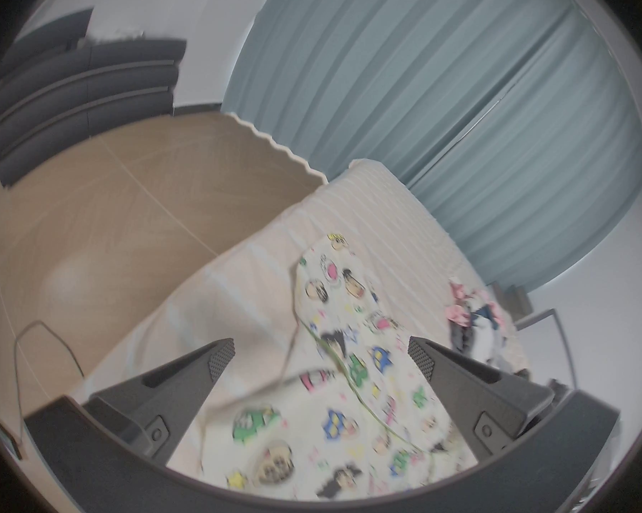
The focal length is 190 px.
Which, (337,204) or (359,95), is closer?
(337,204)

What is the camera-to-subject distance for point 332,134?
117.2 cm

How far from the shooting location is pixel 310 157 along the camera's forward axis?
1347 millimetres

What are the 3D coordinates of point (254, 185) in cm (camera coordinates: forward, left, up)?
(97.2, 37.7, 40.0)

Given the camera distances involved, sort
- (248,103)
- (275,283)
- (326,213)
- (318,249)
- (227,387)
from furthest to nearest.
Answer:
1. (248,103)
2. (326,213)
3. (318,249)
4. (275,283)
5. (227,387)

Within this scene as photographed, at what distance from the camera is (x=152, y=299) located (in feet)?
1.49

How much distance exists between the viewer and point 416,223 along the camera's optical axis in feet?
2.53

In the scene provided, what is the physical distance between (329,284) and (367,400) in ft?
0.60

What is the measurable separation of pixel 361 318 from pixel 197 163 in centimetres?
108.5

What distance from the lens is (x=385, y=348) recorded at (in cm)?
29.3

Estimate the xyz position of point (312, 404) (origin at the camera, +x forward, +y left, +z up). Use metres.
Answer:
(0.173, 0.010, -0.164)

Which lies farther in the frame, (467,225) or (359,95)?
(467,225)

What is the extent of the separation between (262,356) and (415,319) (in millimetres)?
358

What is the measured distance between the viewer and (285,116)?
117.9cm

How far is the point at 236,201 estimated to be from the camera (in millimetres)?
846

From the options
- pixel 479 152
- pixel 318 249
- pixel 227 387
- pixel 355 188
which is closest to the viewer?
pixel 227 387

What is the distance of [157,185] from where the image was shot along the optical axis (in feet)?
2.08

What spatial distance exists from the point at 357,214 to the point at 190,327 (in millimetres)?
461

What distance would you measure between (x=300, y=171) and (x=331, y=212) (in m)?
1.04

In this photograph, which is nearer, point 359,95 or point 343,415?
point 343,415

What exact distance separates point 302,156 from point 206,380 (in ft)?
5.11

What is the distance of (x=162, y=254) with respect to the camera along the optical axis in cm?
53.8

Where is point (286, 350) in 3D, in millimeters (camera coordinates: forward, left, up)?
(221, 44, -121)
